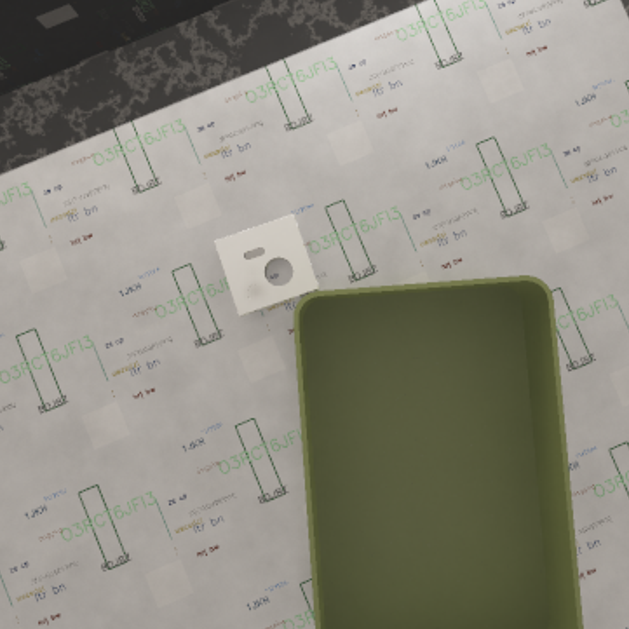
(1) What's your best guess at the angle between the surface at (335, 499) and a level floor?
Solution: about 0 deg
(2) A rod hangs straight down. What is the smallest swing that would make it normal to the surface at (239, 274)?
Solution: about 0 deg
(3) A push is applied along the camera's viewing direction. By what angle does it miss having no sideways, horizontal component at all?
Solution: about 1 deg
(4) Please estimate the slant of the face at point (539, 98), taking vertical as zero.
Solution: about 90 deg
